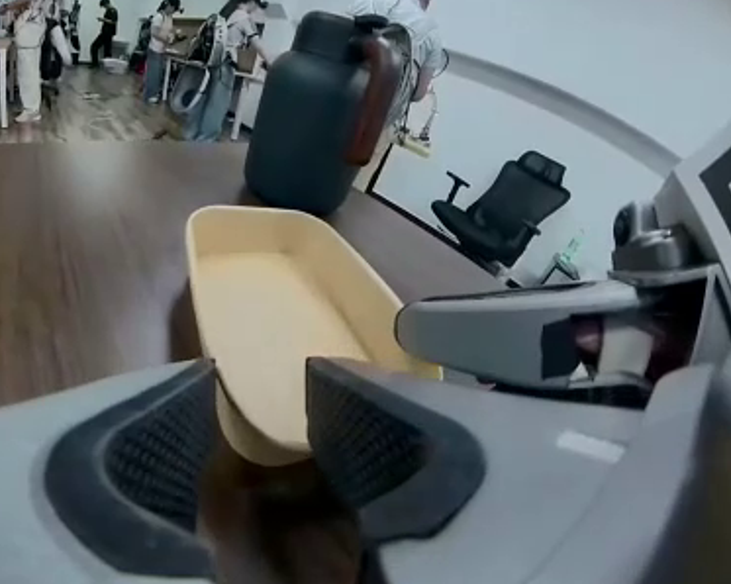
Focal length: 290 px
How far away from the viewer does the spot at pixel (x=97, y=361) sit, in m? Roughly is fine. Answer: Estimated at 0.11 m.
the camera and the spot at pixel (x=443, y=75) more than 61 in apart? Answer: yes
